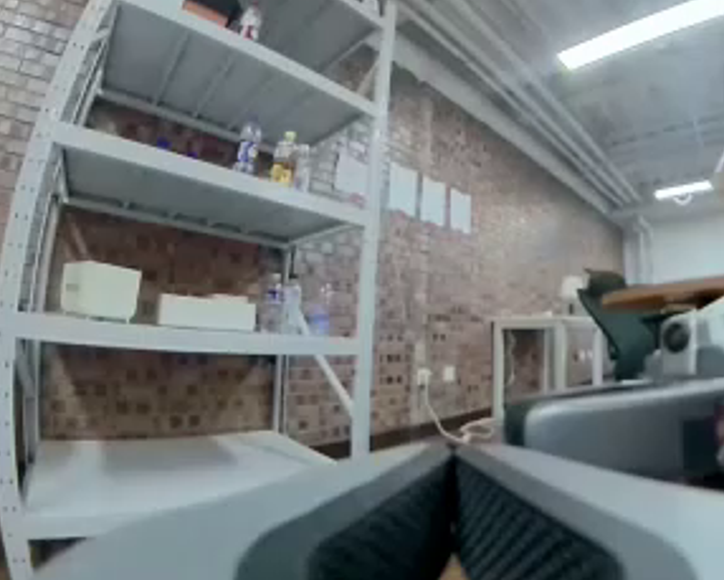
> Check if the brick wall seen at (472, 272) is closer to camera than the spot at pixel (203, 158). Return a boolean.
False
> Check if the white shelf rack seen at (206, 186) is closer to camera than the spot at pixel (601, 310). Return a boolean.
True
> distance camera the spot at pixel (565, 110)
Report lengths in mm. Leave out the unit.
2524
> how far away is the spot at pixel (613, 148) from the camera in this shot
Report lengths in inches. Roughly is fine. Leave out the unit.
134
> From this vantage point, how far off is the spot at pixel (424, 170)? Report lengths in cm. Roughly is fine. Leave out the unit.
220
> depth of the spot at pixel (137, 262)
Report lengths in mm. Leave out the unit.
1306
